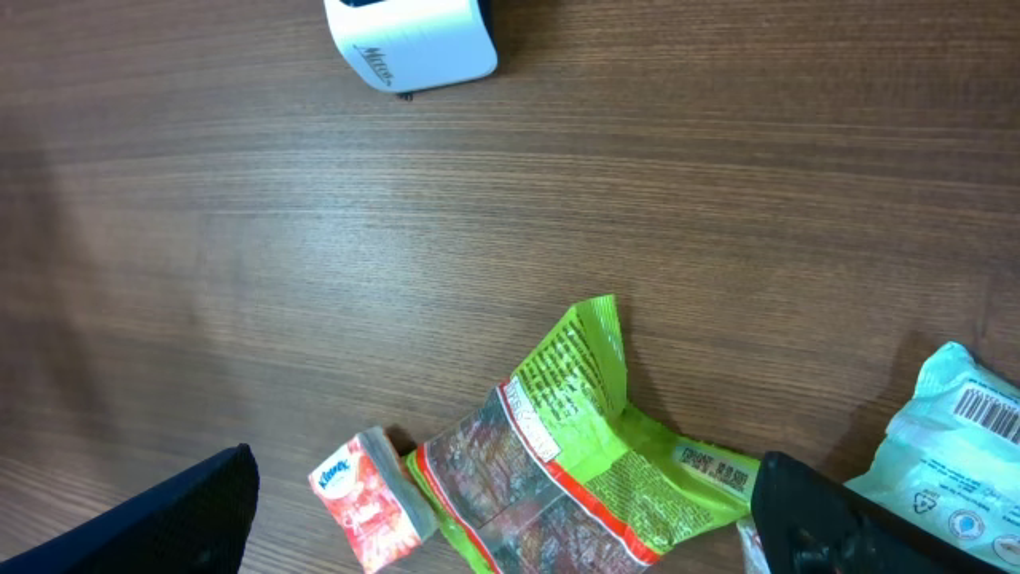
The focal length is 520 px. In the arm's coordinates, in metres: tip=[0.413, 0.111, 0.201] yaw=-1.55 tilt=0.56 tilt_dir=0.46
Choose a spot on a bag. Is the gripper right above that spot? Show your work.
Bag: at (568, 488)
Spot straight below the gripper: (593, 378)
Gap right in the image ≈ -0.013 m
Gap up in the image ≈ -0.056 m
Image right, in the arm's axes = (cos(yaw), sin(yaw)) = (cos(-1.55), sin(-1.55)) = (0.021, -1.000)
Image up, in the arm's axes = (-sin(yaw), cos(yaw)) = (1.000, 0.021)
Move = gap right * image right + gap up * image up = -0.013 * (0.021, -1.000) + (-0.056) * (1.000, 0.021) = (-0.056, 0.012) m
Target = tip + move = (0.413, 0.111) + (-0.056, 0.012) = (0.357, 0.123) m
Length of the move = sqrt((-0.056)^2 + 0.012^2) = 0.057 m
Lined up (within 0.02 m)? 0.057 >= 0.02, so no
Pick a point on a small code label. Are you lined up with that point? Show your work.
Small code label: at (985, 408)
Spot straight below the gripper: (593, 378)
Gap right in the image ≈ 0.167 m
Gap up in the image ≈ -0.009 m
Image right, in the arm's axes = (cos(yaw), sin(yaw)) = (cos(-1.55), sin(-1.55)) = (0.021, -1.000)
Image up, in the arm's axes = (-sin(yaw), cos(yaw)) = (1.000, 0.021)
Move = gap right * image right + gap up * image up = 0.167 * (0.021, -1.000) + (-0.009) * (1.000, 0.021) = (-0.005, -0.167) m
Target = tip + move = (0.413, 0.111) + (-0.005, -0.167) = (0.408, -0.056) m
Length of the move = sqrt((-0.005)^2 + (-0.167)^2) = 0.167 m
Lined up (within 0.02 m)? 0.167 >= 0.02, so no
